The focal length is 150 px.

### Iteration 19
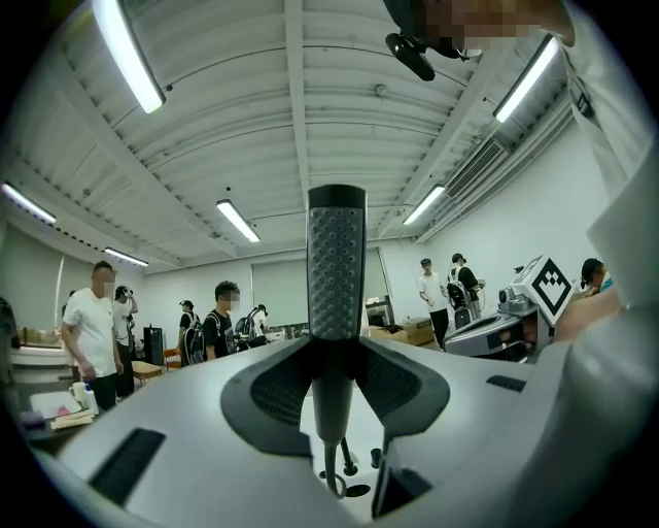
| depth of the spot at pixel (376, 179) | 2.08m. |

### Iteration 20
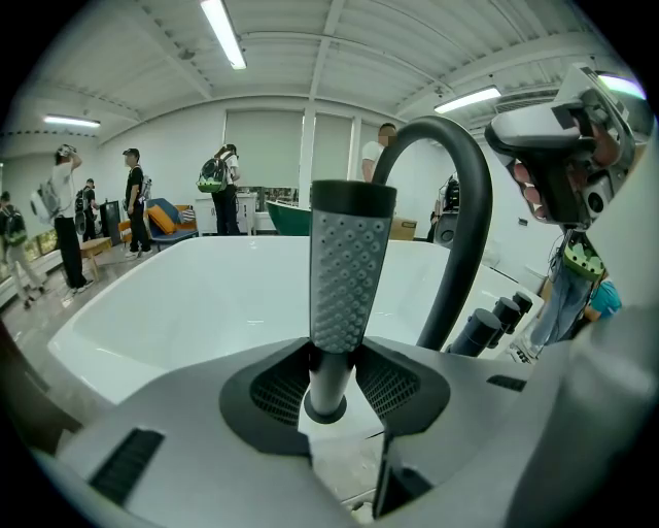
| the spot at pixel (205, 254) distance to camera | 0.59m. |
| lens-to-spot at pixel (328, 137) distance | 2.50m. |
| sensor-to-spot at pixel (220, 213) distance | 1.75m. |
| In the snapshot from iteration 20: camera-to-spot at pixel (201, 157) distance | 2.03m. |
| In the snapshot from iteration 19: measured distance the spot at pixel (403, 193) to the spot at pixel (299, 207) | 1.79m. |
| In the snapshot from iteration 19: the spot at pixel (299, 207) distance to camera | 2.46m. |
